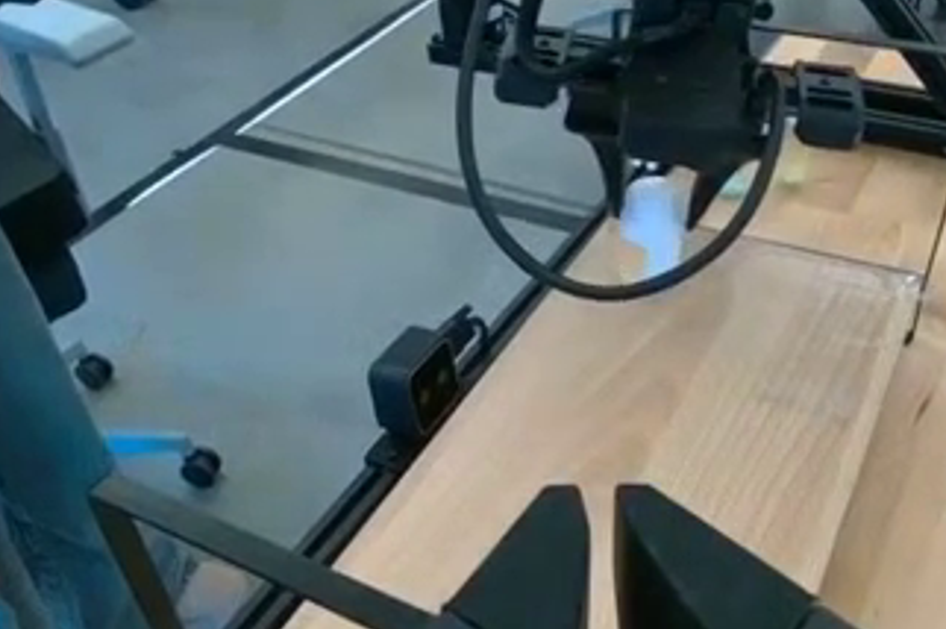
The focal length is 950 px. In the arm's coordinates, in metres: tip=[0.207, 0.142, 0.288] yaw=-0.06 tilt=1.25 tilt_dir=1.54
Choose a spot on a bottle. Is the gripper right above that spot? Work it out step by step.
Bottle: at (650, 216)
Going straight down, the gripper lands: below the image
Offset right in the image ≈ 0.046 m
Offset up in the image ≈ 0.393 m
Image right, in the arm's axes = (cos(yaw), sin(yaw)) = (cos(-0.06), sin(-0.06)) = (0.998, -0.060)
Image up, in the arm's axes = (-sin(yaw), cos(yaw)) = (0.060, 0.998)
Move = offset right × image right + offset up × image up = 0.046 × (0.998, -0.060) + 0.393 × (0.060, 0.998) = (0.069, 0.389) m
New position = tip + move = (0.207, 0.142) + (0.069, 0.389) = (0.276, 0.531) m
Distance to move = √(0.069² + 0.389²) = 0.395 m
Lined up (within 0.02 m)? 0.395 ≥ 0.02, so no
